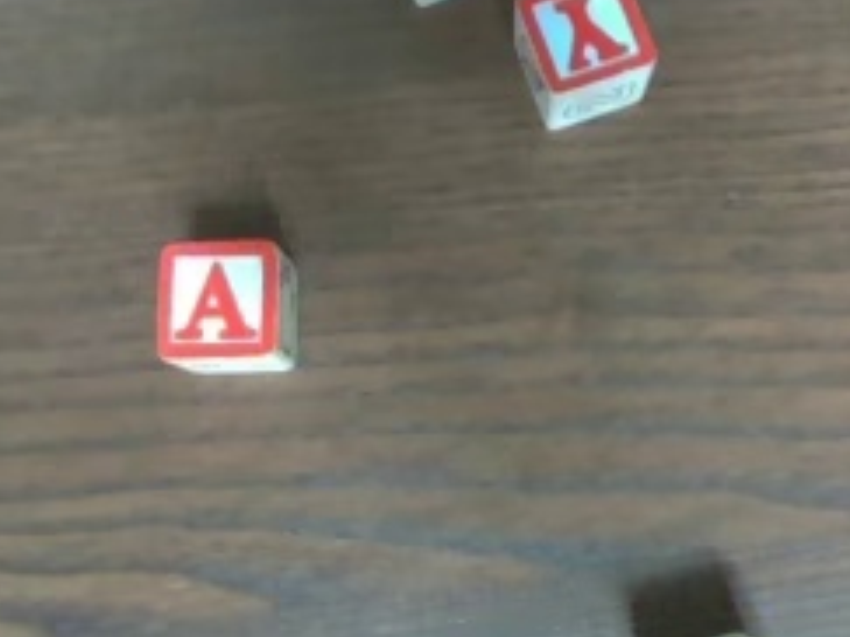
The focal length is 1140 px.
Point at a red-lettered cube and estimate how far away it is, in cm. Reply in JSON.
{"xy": [229, 309], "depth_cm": 28.7}
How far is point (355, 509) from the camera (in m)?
0.308
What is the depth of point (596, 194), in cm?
32.5
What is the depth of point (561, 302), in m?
0.319
